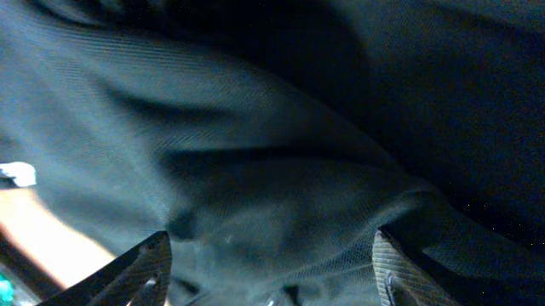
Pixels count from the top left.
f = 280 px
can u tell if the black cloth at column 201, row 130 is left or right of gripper left
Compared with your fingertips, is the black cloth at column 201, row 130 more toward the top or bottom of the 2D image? top
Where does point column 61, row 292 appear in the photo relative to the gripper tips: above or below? below
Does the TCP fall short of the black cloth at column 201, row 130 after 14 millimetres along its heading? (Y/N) Y
